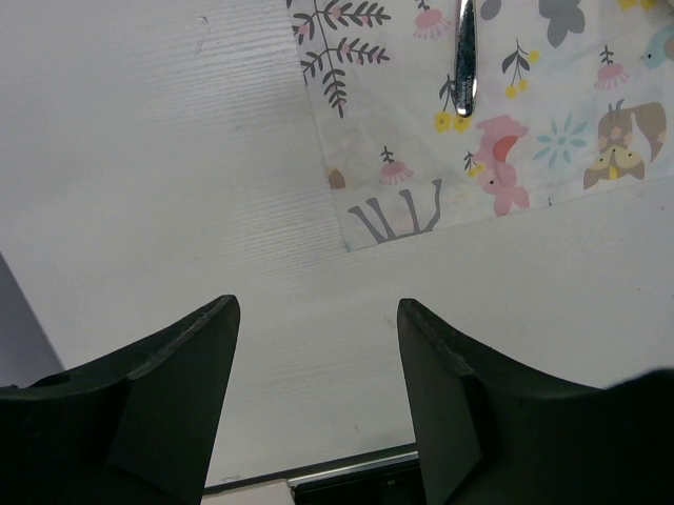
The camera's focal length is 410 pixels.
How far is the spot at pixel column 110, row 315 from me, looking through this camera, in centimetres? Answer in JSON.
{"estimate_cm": 33}
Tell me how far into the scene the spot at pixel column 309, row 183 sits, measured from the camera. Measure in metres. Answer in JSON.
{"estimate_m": 0.30}
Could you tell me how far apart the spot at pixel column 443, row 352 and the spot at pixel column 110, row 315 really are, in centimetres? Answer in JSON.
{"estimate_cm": 31}
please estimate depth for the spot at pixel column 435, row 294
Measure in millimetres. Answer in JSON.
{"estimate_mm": 343}
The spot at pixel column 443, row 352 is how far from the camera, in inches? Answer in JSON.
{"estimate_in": 4}
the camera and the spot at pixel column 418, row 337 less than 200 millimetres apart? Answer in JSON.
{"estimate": true}
